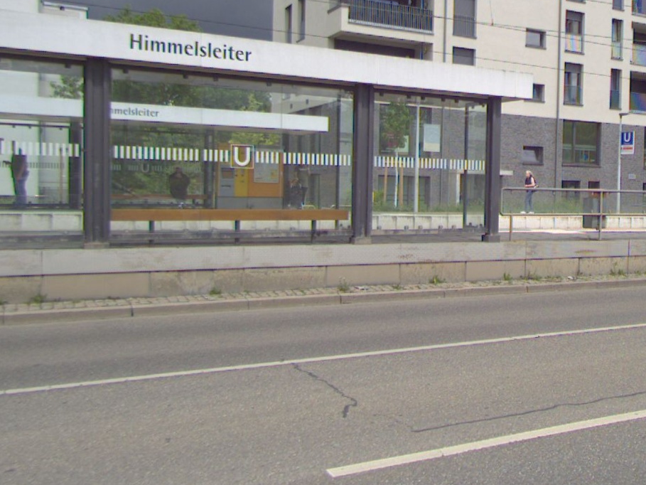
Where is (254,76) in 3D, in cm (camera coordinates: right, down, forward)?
(-95, -229, 1030)

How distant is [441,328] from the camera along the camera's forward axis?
805cm

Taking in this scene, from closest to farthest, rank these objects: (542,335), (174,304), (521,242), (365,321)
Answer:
(542,335) < (365,321) < (174,304) < (521,242)

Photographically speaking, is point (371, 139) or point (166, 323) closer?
point (166, 323)

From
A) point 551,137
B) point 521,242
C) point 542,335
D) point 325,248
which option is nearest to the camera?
point 542,335

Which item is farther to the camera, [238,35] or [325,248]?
[325,248]

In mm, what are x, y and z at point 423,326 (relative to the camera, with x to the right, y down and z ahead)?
(1189, 951, 8217)

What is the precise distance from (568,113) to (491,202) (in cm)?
2964

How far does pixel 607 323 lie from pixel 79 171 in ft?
22.2

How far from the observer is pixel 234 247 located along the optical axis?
10.1 m

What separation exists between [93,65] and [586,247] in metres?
8.34

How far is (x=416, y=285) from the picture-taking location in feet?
35.0

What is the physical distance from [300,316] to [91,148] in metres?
3.30

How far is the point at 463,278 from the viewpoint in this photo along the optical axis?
11278mm

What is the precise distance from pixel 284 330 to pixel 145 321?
5.60 ft

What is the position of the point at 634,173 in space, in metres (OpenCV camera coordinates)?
(19.06, -3.98, 40.24)

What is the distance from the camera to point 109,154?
380 inches

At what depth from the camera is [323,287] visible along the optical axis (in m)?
10.4

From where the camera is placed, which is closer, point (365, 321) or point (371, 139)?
point (365, 321)

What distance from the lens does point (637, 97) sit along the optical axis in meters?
40.0

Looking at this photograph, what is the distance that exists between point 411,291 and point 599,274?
3911 millimetres

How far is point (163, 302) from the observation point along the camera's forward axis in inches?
373

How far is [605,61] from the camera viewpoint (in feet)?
127
